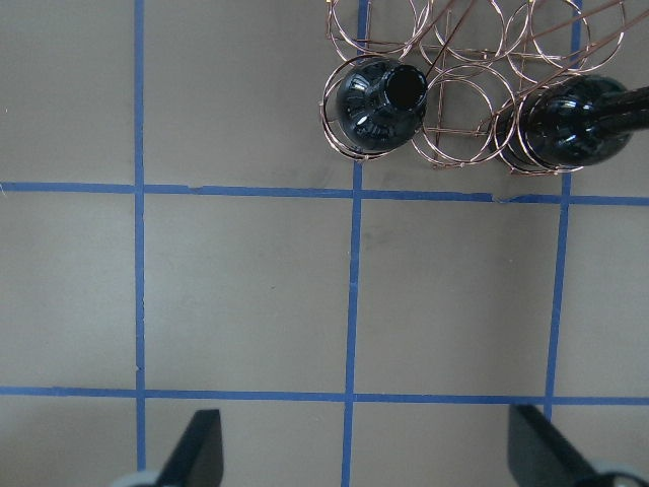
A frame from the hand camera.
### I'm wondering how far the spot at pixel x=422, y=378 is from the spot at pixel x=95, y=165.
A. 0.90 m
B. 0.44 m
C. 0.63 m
B.

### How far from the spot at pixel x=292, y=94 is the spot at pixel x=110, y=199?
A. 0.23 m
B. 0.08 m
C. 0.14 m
A.

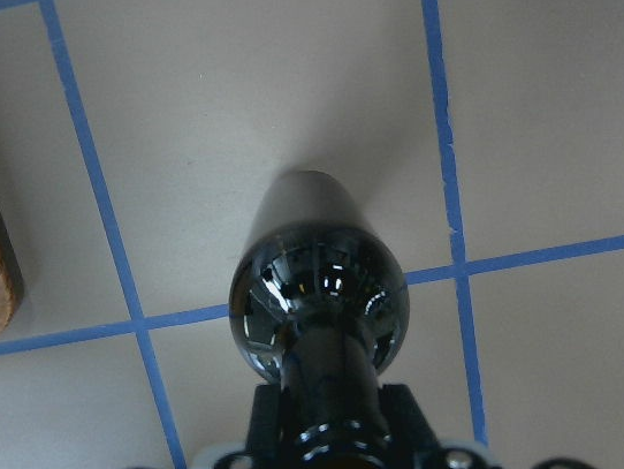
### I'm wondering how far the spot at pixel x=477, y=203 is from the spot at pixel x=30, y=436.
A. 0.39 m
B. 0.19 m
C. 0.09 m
A.

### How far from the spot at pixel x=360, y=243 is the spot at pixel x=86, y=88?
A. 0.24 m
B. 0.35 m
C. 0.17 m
A.

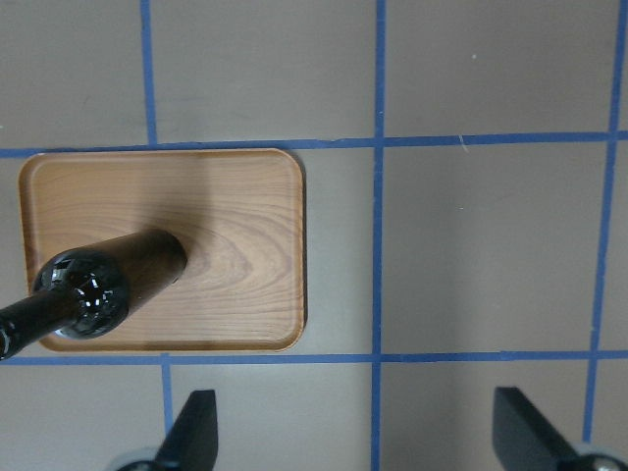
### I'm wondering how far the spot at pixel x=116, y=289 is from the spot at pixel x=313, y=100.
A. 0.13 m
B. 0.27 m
B.

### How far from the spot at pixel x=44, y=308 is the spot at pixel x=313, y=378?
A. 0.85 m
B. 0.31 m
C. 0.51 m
B.

